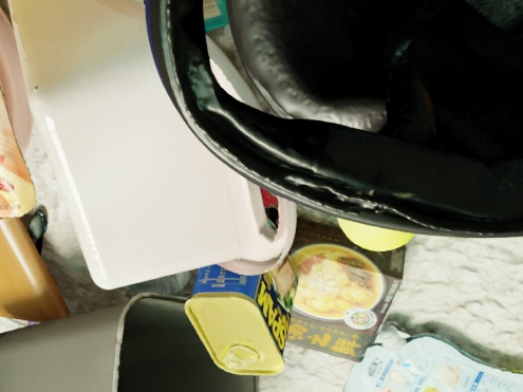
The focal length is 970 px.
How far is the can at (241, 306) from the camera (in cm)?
73.9
